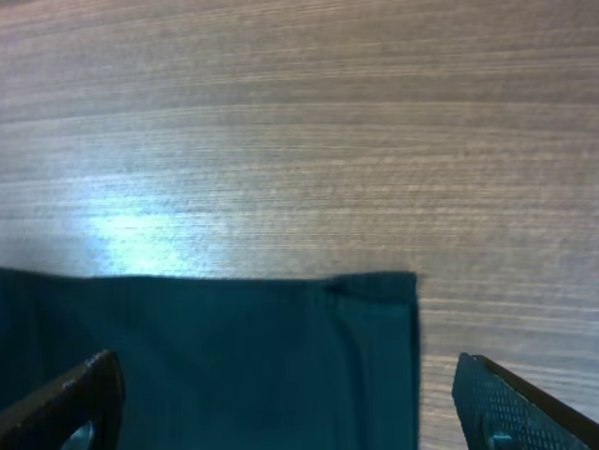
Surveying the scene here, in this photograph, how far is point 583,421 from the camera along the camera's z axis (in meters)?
0.062

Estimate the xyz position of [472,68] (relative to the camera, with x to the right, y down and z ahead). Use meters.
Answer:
(0.087, -0.079, 0.203)

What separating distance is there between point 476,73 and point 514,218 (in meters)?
0.075

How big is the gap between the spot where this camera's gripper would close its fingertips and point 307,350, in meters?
0.113

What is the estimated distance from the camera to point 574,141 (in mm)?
187

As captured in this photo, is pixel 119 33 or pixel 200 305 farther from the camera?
pixel 119 33

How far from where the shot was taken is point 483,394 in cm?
8.3

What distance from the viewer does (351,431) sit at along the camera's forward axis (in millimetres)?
194

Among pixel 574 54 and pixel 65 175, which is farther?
pixel 65 175

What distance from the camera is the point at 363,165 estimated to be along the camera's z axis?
211mm

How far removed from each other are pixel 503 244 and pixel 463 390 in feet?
0.380

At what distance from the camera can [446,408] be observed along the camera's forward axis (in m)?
0.185

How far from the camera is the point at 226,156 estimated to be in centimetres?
23.2

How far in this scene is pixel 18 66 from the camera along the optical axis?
0.937 feet

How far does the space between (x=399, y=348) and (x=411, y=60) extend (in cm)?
14.7

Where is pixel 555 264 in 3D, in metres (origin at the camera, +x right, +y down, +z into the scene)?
(0.116, 0.018, 0.182)

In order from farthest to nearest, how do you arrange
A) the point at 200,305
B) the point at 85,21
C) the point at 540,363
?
1. the point at 85,21
2. the point at 200,305
3. the point at 540,363

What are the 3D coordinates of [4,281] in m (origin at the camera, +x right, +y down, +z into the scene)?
(-0.190, 0.037, 0.258)

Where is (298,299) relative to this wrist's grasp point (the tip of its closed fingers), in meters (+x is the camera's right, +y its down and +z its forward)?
(0.000, 0.004, 0.115)

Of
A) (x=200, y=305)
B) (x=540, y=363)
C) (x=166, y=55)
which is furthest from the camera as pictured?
(x=166, y=55)

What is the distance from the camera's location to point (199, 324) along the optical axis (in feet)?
0.729

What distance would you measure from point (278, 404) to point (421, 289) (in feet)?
0.301

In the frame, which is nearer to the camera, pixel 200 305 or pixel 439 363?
pixel 439 363

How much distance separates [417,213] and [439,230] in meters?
0.014

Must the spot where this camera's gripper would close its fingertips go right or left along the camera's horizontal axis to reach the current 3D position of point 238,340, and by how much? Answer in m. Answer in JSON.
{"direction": "left", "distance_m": 0.032}

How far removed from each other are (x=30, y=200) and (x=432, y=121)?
25.6 cm

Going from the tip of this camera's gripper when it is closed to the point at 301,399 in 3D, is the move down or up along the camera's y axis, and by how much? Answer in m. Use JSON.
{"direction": "down", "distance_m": 0.052}
